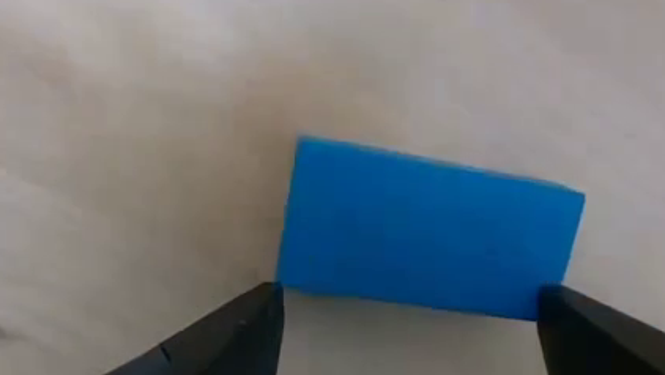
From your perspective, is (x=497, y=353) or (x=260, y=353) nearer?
(x=260, y=353)

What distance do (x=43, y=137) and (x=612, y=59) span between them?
0.12m

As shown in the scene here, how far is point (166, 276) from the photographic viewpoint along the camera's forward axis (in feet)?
0.36

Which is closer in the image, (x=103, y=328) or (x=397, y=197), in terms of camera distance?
(x=397, y=197)

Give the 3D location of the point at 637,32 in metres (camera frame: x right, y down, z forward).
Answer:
(0.064, -0.033, 0.105)

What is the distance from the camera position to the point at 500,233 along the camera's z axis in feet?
0.31

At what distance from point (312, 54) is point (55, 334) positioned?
0.08 meters

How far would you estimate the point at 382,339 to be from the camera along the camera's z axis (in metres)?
0.12

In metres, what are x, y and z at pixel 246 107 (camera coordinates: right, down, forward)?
(-0.017, -0.016, 0.105)

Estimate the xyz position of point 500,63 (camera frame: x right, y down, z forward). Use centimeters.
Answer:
(3.5, -2.5, 10.5)

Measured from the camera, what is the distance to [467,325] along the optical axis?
11.5cm

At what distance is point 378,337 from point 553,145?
0.06 meters

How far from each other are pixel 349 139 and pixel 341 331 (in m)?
0.04

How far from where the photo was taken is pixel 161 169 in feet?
0.35

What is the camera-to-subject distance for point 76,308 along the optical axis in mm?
111

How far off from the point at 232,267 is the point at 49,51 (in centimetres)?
5.5

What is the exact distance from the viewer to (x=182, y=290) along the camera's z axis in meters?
0.11

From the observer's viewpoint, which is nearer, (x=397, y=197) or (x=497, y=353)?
(x=397, y=197)

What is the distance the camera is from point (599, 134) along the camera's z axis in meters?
0.11

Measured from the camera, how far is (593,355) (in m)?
0.08

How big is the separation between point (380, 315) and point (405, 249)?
0.03 m
